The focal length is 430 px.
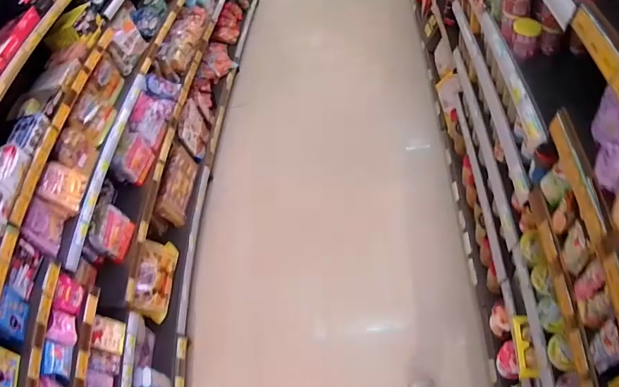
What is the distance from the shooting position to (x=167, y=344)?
5.668 feet

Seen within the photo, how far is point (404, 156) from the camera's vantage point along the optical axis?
1989 millimetres

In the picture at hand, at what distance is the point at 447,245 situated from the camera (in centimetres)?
176.3

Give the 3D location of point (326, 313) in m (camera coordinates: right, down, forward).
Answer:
(0.066, 0.546, 1.923)

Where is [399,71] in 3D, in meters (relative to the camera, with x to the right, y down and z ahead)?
(0.482, -0.680, 2.301)

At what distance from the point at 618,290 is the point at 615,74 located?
0.294m

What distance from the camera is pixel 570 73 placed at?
79.6 cm

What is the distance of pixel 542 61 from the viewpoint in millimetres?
843

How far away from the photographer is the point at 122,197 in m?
1.764

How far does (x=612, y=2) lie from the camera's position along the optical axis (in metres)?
0.492

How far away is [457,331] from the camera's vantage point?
5.162ft

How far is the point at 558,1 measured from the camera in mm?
527

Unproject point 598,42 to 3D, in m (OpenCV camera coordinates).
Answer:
(0.361, -0.203, 0.440)
